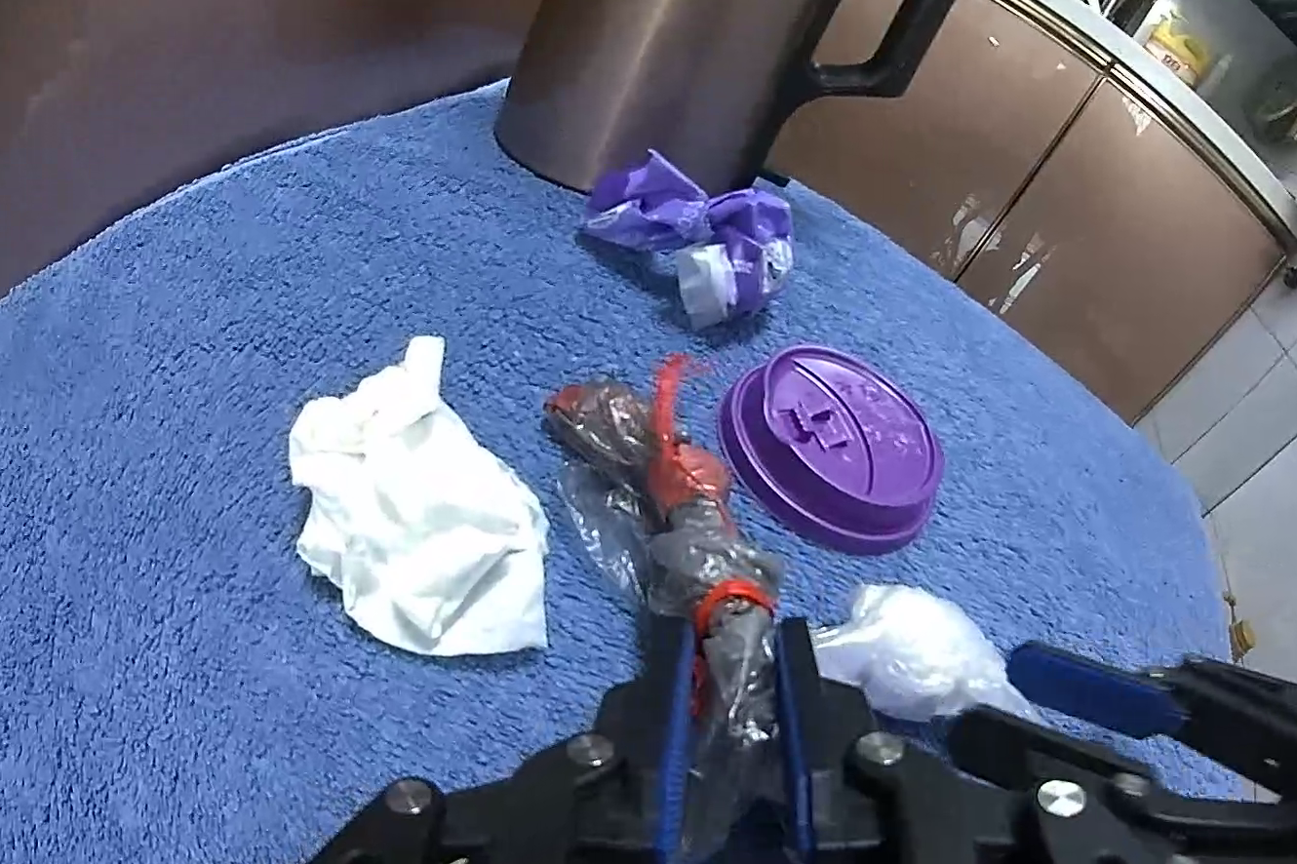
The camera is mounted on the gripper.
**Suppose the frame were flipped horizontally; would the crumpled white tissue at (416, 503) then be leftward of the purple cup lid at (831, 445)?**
no

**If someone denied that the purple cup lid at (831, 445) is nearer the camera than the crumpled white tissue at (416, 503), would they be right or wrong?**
right

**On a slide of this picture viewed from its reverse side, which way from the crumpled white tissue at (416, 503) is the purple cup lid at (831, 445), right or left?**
left

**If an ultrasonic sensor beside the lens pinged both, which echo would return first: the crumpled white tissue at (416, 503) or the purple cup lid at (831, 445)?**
the crumpled white tissue

